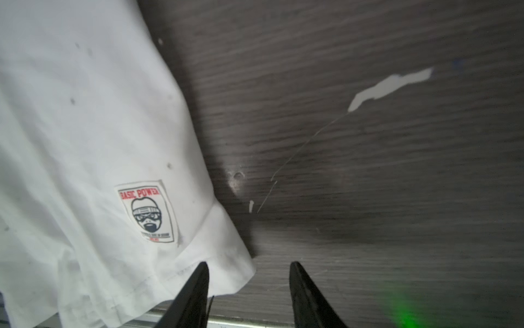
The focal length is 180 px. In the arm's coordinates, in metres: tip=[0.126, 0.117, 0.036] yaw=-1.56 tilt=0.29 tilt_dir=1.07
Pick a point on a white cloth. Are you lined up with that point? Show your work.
White cloth: pixel (97, 133)
Spot straight below the gripper: (261, 232)
Error right in the picture ~ -0.084 m
Error up in the picture ~ 0.062 m
Picture right, in the arm's axes = (cos(yaw), sin(yaw)) = (cos(-1.56), sin(-1.56)) = (0.011, -1.000)
Picture up, in the arm's axes = (-sin(yaw), cos(yaw)) = (1.000, 0.011)
Move = error right * picture right + error up * picture up = -0.084 * (0.011, -1.000) + 0.062 * (1.000, 0.011) = (0.061, 0.085) m
Goal = tip + move = (0.126, 0.117) + (0.061, 0.085) = (0.187, 0.202) m
Length of the move = sqrt(0.061**2 + 0.085**2) = 0.105 m
Lined up (within 0.02 m)? 0.105 >= 0.02, so no
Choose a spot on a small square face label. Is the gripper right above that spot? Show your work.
Small square face label: pixel (144, 199)
Spot straight below the gripper: (261, 232)
Error right in the picture ~ -0.066 m
Error up in the picture ~ 0.027 m
Picture right, in the arm's axes = (cos(yaw), sin(yaw)) = (cos(-1.56), sin(-1.56)) = (0.011, -1.000)
Picture up, in the arm's axes = (-sin(yaw), cos(yaw)) = (1.000, 0.011)
Move = error right * picture right + error up * picture up = -0.066 * (0.011, -1.000) + 0.027 * (1.000, 0.011) = (0.026, 0.066) m
Goal = tip + move = (0.126, 0.117) + (0.026, 0.066) = (0.152, 0.183) m
Length of the move = sqrt(0.026**2 + 0.066**2) = 0.071 m
Lined up (within 0.02 m)? 0.071 >= 0.02, so no
